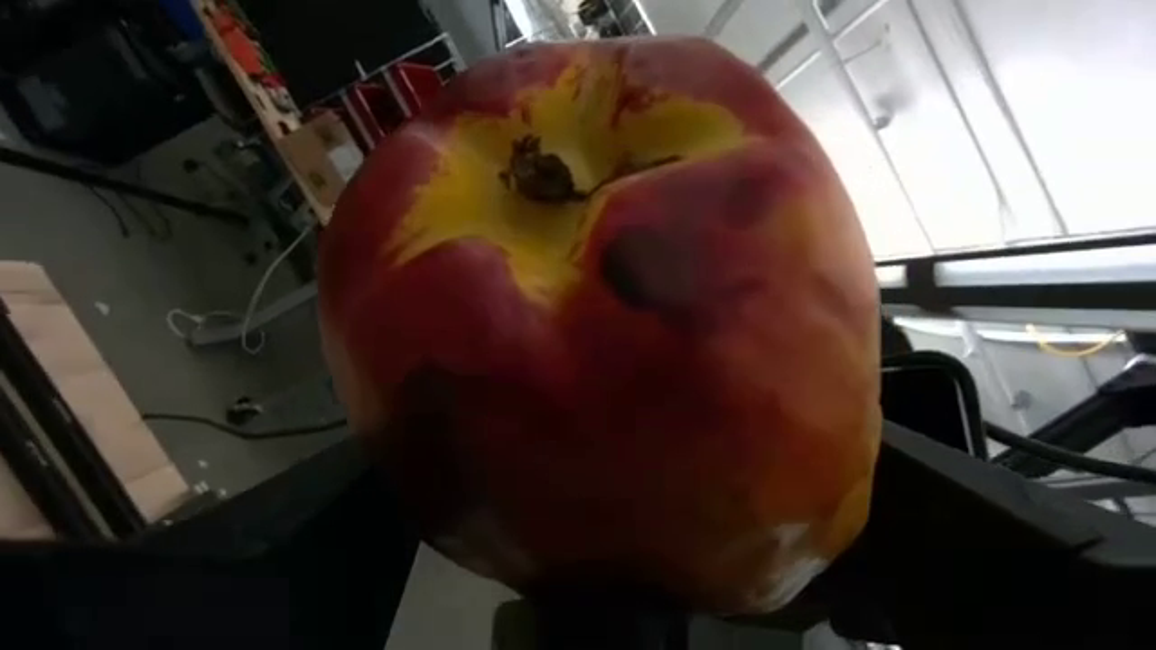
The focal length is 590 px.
is the apple at pixel (596,271) over 0.1m wide
True or false?
False.
Give the depth of the apple at pixel (596,271) relative to the camera. Use metres.
0.061m.
